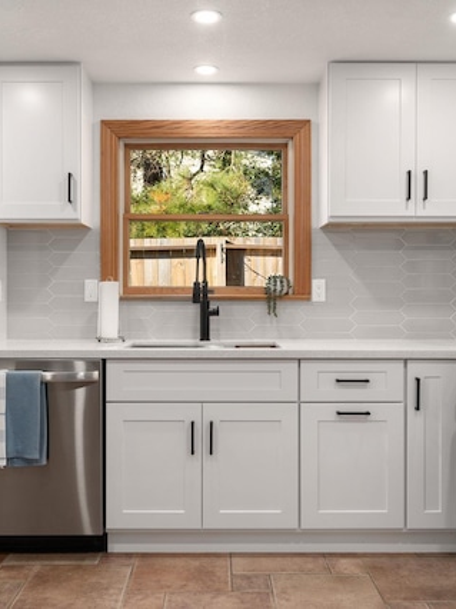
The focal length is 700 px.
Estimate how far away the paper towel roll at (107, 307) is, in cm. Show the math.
Endpoints: (107, 280), (108, 341)
True size ≈ 30.9 cm
Size in the image = √((108 - 107)² + (341 - 280)²) = 61 px
Depth = focal length × true size / size in the image = 700 × 30.9 / 61 = 354.6 cm
